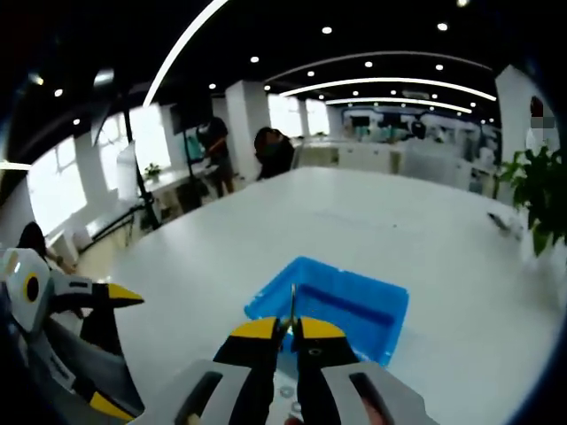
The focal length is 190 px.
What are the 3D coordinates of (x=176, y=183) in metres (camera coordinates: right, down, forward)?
(-1.218, -0.462, 1.801)

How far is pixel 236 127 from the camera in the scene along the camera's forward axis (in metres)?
3.495

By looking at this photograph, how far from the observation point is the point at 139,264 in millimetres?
400

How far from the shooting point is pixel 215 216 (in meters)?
0.620

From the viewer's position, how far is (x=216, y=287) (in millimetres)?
317

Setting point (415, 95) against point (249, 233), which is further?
point (415, 95)

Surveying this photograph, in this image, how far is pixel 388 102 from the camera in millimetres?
3788

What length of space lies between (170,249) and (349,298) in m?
0.472

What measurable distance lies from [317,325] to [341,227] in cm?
38.1

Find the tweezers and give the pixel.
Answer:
[292, 305]

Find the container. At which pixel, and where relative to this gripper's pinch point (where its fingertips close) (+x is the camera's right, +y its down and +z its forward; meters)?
(342, 305), offset (0.077, 0.054, 0.121)

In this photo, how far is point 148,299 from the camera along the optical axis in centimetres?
28.4

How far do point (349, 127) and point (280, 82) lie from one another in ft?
6.733

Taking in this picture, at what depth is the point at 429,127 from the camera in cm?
307.4

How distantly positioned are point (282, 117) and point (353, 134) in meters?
1.971

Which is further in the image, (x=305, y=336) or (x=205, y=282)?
(x=205, y=282)

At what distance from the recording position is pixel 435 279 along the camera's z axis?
0.249 m

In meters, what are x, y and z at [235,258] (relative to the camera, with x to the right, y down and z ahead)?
(-0.111, 0.071, 0.393)
